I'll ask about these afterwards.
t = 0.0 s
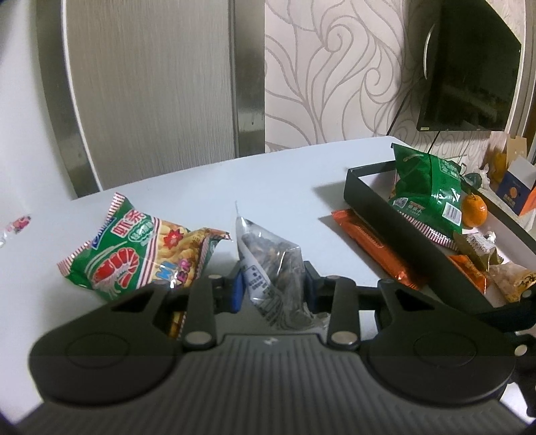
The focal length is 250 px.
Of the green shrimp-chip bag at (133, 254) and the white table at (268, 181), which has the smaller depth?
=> the green shrimp-chip bag
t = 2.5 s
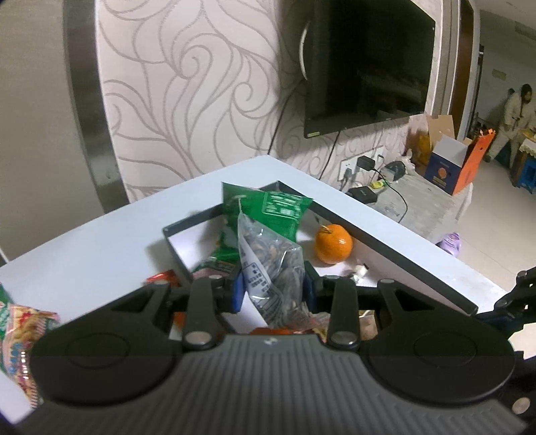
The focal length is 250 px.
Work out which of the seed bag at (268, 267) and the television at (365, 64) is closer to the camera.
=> the seed bag
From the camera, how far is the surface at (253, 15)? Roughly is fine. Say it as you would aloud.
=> forty-four centimetres
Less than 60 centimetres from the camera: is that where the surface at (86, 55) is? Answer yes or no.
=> yes
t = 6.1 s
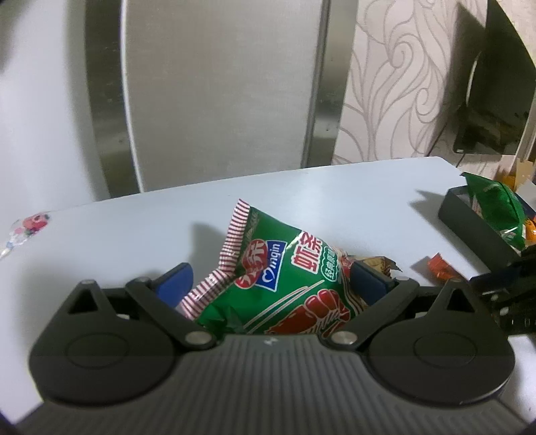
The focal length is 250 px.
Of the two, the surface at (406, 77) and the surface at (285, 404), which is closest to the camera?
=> the surface at (285, 404)
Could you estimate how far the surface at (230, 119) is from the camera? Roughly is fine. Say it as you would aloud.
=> thirty-four centimetres
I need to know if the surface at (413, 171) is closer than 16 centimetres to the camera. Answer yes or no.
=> no
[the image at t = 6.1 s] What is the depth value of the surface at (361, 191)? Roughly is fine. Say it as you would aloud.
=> thirty-one centimetres
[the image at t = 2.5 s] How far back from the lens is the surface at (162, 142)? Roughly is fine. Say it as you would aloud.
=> forty-seven centimetres
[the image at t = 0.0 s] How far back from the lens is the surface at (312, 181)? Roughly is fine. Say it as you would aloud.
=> thirty-three centimetres
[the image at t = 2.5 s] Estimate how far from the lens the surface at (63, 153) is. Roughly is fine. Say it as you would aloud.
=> thirty-one centimetres
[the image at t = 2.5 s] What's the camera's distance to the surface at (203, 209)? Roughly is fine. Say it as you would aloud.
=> thirty-six centimetres
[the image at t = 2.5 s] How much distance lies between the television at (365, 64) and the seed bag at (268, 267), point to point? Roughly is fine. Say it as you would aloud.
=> seventy-three centimetres
